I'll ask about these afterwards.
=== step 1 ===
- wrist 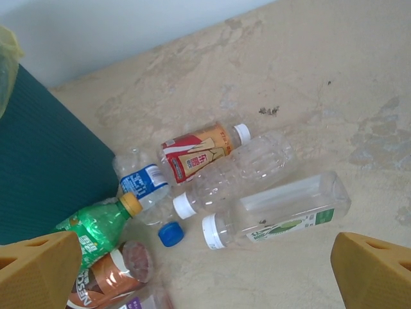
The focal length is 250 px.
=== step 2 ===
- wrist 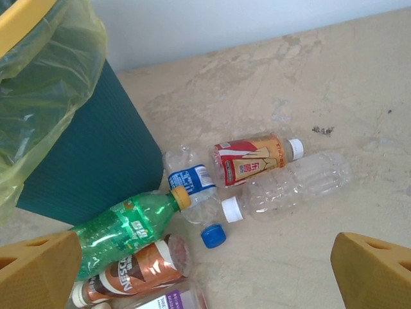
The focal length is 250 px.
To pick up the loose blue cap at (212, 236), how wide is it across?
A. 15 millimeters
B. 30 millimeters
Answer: B. 30 millimeters
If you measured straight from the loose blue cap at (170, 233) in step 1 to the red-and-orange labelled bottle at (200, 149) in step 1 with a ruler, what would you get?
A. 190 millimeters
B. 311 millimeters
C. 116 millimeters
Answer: C. 116 millimeters
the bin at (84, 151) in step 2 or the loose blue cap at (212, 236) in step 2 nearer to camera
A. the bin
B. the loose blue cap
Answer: A. the bin
